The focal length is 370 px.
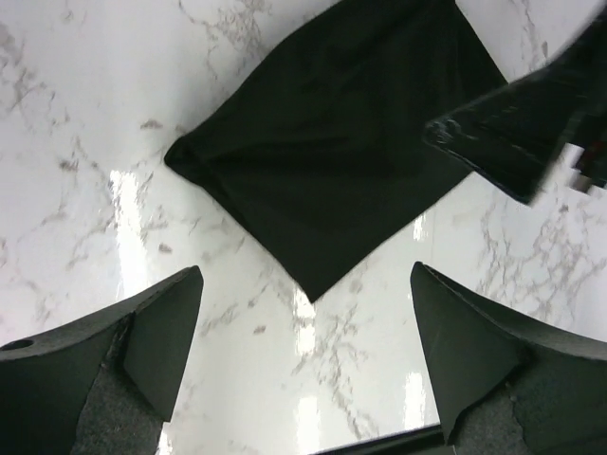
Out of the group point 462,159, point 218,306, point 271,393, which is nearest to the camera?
point 462,159

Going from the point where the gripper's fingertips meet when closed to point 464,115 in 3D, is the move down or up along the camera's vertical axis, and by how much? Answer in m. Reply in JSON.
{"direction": "up", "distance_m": 0.084}

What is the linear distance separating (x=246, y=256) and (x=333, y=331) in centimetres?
10.9

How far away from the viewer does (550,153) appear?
0.179 meters

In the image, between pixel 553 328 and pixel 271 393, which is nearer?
pixel 553 328

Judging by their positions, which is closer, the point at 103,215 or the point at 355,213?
the point at 103,215

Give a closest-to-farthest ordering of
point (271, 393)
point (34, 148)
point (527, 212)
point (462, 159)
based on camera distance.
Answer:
1. point (462, 159)
2. point (34, 148)
3. point (271, 393)
4. point (527, 212)

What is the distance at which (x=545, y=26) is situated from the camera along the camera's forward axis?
342 mm

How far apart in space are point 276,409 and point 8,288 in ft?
0.767

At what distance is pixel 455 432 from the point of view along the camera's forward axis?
106 millimetres

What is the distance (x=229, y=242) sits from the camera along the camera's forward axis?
29.6 cm

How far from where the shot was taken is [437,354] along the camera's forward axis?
0.120 meters

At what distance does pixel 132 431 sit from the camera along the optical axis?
0.299 feet

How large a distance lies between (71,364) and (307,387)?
11.97 inches

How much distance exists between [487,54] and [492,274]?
0.690ft

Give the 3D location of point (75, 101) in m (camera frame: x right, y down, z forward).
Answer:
(-0.157, -0.086, 0.248)

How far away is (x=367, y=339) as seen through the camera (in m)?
0.352

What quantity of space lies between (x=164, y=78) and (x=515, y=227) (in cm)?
35.0

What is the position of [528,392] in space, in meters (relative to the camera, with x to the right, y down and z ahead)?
(0.042, 0.031, 0.070)

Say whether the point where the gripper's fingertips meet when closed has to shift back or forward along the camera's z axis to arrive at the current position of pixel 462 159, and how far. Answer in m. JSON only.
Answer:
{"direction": "forward", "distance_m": 0.073}

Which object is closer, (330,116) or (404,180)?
(330,116)

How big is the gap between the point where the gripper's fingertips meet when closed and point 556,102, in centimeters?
14.2

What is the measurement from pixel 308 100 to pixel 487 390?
9.32 inches

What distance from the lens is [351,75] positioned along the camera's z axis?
0.282m

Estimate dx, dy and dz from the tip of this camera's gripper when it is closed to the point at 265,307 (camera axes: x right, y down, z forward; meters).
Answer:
(-0.035, 0.048, 0.167)

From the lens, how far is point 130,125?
26.0cm

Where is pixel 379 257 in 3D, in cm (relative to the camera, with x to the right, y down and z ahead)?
(6.5, 2.6, 33.8)
